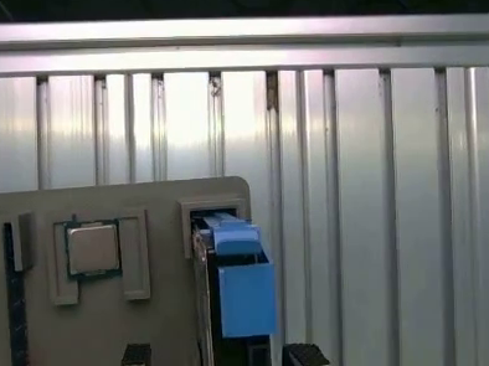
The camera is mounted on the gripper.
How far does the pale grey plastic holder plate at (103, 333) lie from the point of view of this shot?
Roughly 32.8 cm from the viewpoint.
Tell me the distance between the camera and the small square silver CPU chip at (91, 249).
It's about 32.0 cm away.
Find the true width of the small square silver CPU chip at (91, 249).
It measures about 3.2 cm.
